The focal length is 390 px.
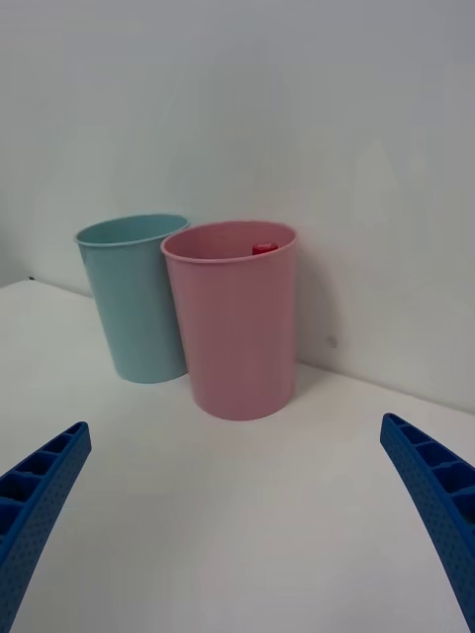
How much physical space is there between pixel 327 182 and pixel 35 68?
587 millimetres

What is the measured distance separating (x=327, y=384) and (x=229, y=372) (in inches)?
6.32

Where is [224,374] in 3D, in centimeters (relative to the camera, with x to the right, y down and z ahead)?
(-1.1, 6.6, 47.0)

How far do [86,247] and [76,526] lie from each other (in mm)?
323

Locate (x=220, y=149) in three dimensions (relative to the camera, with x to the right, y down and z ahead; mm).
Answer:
(-18, -233, 532)

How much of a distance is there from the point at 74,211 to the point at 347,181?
0.58 meters

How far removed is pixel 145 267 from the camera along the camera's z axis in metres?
0.50

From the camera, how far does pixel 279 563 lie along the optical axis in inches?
13.16

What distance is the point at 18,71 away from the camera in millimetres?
717

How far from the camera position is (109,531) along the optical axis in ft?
1.23

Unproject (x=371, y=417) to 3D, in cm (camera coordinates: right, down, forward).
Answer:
(17.1, 12.2, 48.0)

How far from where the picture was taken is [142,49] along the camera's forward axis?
1.768ft

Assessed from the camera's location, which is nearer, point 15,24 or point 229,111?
point 229,111

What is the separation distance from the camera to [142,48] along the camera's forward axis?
53.8cm

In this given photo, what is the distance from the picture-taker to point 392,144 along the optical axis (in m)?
0.41

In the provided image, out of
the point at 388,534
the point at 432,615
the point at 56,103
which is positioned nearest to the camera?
the point at 432,615

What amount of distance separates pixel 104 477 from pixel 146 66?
0.55m

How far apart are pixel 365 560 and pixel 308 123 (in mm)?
452

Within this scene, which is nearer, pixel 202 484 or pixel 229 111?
pixel 202 484

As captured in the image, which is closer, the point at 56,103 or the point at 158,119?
the point at 158,119

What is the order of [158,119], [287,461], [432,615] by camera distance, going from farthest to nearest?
[158,119] > [287,461] > [432,615]

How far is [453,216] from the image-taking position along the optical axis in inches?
15.83

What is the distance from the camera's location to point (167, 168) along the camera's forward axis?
23.63 inches
